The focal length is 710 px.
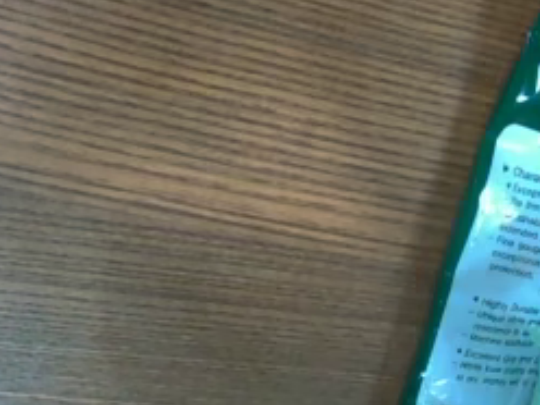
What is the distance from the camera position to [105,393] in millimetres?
190

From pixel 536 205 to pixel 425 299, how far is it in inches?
1.52

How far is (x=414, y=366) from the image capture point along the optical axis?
0.200 m

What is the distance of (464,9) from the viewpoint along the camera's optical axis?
0.179m

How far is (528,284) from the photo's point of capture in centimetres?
18.6

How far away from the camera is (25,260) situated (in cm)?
17.9

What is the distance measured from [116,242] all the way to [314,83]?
64 millimetres

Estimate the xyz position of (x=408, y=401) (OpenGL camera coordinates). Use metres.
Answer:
(0.038, -0.055, -0.191)

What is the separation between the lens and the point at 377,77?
180mm

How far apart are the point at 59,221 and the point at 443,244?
0.101 metres

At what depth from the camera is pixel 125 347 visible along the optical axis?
188 millimetres

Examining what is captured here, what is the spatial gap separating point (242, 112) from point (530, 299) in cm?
9.0

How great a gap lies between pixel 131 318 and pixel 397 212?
2.99 inches

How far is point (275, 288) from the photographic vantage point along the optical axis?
0.189m

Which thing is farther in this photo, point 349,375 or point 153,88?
point 349,375

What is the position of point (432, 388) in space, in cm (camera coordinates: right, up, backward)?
(4.4, -5.0, -18.6)

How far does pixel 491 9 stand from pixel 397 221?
0.057m

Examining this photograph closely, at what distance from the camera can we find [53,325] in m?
0.184

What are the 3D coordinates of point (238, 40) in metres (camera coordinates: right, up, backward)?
(-0.007, 0.038, -0.174)
